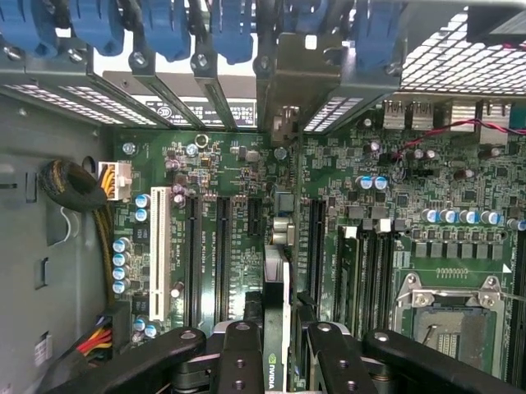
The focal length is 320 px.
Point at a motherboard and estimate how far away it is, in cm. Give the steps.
Pixel: (399, 240)
Endpoints: (116, 212), (520, 251)
Size in the image = √((520 − 116)² + (251 − 212)²) = 406 px
Actual size ≈ 27.6 cm
Distance = focal length × actual size ÷ size in the image = 320 × 27.6 ÷ 406 = 21.8 cm
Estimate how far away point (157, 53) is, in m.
0.104
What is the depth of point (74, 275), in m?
0.185
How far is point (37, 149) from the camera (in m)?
0.152
